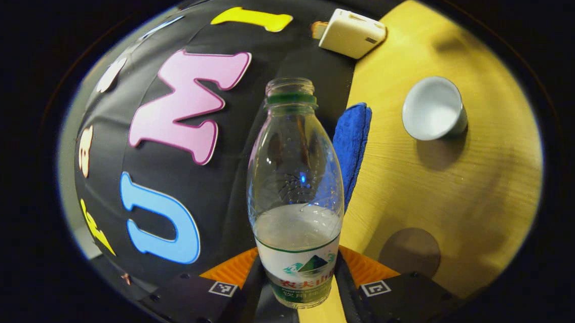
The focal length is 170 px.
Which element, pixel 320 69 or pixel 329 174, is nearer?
pixel 329 174

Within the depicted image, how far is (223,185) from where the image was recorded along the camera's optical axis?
40.0 centimetres

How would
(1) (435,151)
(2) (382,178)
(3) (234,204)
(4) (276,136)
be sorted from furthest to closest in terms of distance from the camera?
(3) (234,204) > (2) (382,178) > (1) (435,151) > (4) (276,136)

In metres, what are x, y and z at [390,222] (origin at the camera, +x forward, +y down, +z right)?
(0.200, 0.105, 0.158)

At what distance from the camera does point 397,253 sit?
0.514 ft

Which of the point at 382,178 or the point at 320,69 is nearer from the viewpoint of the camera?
the point at 382,178

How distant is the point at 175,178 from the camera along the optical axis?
1.195ft

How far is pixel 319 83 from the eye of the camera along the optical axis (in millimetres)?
439

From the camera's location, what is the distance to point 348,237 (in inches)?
11.76

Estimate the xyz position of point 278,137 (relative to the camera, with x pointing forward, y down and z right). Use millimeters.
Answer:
(87, -14, -5)

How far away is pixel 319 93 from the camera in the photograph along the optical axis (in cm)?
44.2

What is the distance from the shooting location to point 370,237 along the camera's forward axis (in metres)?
0.23

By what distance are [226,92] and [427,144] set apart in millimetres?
445

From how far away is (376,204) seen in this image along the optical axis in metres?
0.25

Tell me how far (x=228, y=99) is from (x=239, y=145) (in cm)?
14.2

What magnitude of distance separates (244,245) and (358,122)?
1.652 ft

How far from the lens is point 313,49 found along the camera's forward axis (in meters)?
0.42

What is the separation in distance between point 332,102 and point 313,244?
0.47 metres

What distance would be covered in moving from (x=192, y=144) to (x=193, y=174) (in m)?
0.09

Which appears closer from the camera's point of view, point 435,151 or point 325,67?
point 435,151

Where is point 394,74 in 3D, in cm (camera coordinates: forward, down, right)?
(26.0, -23.2, 23.4)

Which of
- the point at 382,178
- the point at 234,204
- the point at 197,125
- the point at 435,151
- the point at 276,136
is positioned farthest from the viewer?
the point at 234,204

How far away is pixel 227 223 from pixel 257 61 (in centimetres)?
52.7
